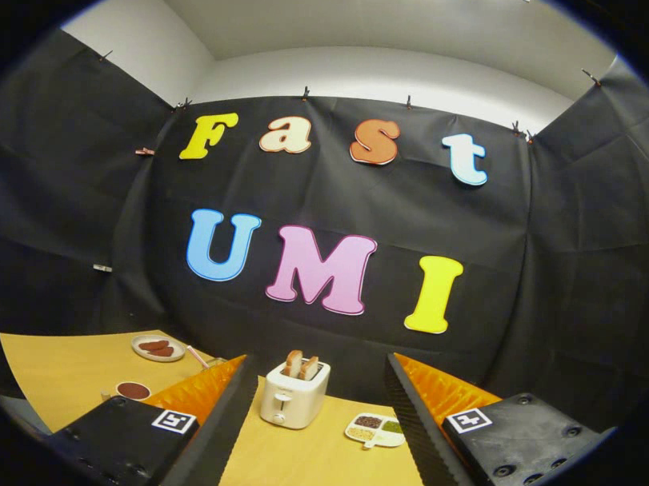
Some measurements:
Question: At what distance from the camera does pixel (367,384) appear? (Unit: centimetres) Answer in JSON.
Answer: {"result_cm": 75.6}

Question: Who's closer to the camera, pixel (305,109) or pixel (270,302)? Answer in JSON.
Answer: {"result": "pixel (270,302)"}

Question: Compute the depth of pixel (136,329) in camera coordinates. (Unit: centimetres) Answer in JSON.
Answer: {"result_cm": 99.2}

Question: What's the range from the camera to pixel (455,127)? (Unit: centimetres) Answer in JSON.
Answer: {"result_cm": 97.6}

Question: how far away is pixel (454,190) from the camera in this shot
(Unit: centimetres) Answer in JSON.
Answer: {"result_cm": 89.7}

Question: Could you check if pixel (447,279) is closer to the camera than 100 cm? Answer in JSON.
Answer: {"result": true}

